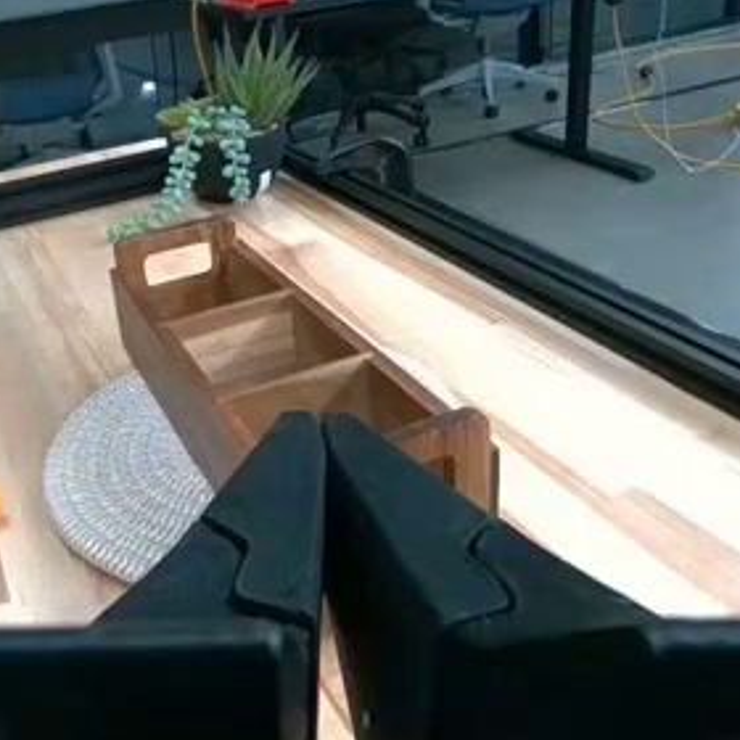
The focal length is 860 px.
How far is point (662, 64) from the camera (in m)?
4.468
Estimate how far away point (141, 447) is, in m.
0.405
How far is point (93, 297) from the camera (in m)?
0.583
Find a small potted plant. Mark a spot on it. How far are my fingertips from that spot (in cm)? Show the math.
Where the fingertips would meet: pixel (333, 444), depth: about 10.9 cm
Small potted plant: pixel (223, 128), depth: about 69.3 cm
Forward = object depth - fingertip depth = 69.3 - 10.9 = 58.4 cm
Right of the fingertips: about -3.3 cm
Down from the fingertips: about -15.7 cm
Total distance = sqrt(forward^2 + right^2 + down^2) = sqrt(58.4^2 + (-3.3)^2 + (-15.7)^2) = 60.6 cm
